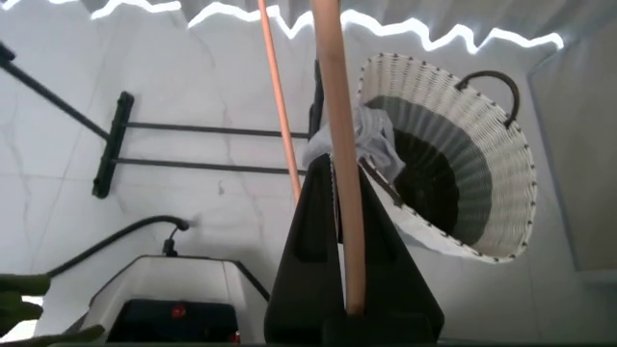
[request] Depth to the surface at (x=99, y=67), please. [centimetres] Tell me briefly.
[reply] Close to 125 centimetres.
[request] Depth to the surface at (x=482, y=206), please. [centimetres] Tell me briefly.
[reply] Close to 80 centimetres.
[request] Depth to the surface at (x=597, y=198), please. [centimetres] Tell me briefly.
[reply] Close to 98 centimetres.
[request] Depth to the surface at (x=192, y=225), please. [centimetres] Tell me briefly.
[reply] Close to 106 centimetres.
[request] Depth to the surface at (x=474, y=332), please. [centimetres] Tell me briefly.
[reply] Close to 97 centimetres.
